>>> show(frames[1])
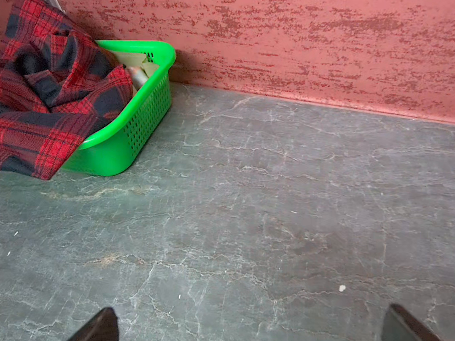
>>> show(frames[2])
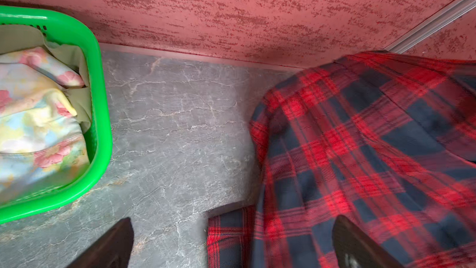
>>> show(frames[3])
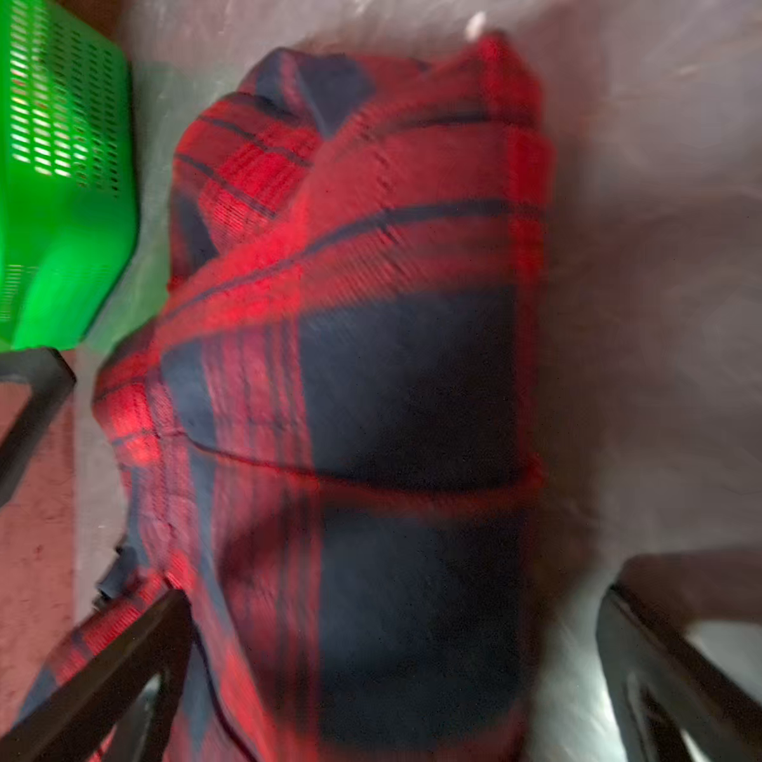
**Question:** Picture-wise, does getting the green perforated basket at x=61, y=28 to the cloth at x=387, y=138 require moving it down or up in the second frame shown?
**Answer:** down

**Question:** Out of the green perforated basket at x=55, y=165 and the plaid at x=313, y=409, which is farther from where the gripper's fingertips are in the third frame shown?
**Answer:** the green perforated basket

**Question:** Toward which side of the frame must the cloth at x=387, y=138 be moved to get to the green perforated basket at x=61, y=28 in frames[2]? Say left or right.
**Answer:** left

